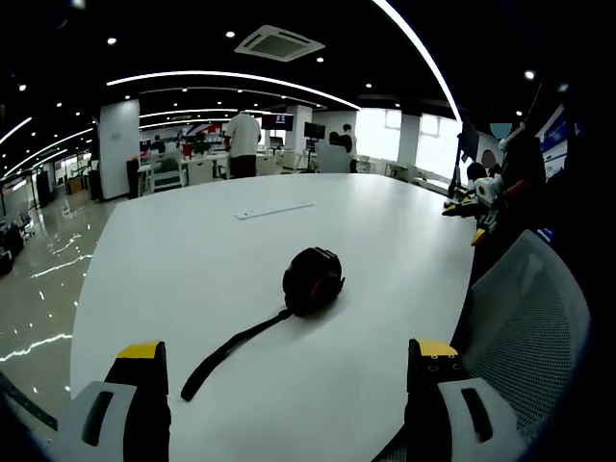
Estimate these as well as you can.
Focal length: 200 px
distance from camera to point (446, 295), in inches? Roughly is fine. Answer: Roughly 12 in
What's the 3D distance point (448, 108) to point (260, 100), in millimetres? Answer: Roughly 5901 mm
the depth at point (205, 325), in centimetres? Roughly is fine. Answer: Roughly 24 cm
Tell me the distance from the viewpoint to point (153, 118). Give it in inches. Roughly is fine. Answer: Roughly 175 in
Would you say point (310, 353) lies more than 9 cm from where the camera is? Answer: Yes
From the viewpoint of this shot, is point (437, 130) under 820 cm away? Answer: Yes
